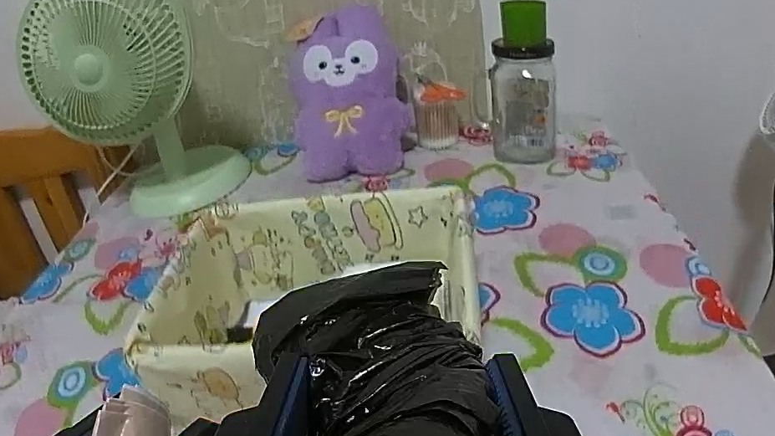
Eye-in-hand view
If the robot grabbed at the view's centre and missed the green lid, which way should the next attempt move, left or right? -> right
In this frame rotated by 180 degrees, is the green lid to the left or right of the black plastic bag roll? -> left
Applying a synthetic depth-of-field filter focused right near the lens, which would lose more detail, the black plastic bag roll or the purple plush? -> the purple plush
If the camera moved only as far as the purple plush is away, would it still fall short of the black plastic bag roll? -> no
